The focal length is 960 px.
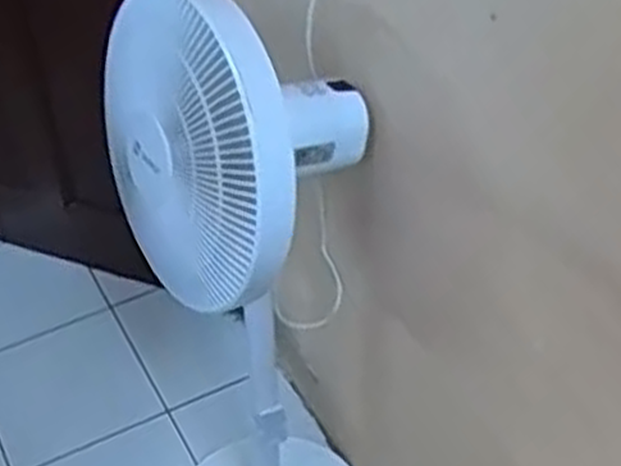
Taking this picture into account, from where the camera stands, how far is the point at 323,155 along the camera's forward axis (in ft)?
3.38

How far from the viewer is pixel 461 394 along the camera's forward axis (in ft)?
4.07

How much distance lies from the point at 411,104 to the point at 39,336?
110.6cm

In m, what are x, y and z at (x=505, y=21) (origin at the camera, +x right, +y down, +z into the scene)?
(0.222, -0.242, 1.141)

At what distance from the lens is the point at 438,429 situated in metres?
1.27

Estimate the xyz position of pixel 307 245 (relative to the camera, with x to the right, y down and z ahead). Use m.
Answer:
(-0.004, 0.018, 1.387)

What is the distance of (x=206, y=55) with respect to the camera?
0.88 m

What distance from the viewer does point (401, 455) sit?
1349 mm

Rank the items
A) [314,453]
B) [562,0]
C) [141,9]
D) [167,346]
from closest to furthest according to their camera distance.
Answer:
1. [141,9]
2. [562,0]
3. [314,453]
4. [167,346]

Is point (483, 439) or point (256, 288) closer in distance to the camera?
point (256, 288)

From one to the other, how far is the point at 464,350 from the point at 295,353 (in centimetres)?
50.8

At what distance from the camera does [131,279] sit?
1.98m

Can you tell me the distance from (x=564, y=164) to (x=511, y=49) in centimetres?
15.0

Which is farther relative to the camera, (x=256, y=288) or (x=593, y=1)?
(x=593, y=1)

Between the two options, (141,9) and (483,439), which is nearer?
(141,9)

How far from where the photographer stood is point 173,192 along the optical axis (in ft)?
3.14

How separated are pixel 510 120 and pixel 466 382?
0.33m

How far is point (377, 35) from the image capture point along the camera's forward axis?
111.3 cm

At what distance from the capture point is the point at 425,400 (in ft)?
4.21

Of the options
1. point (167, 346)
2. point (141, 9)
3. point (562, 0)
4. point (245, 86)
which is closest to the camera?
point (245, 86)

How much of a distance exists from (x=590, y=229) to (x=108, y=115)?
0.58m

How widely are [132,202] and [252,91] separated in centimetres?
23.5

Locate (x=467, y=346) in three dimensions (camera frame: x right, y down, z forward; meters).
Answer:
(0.201, 0.146, 1.238)
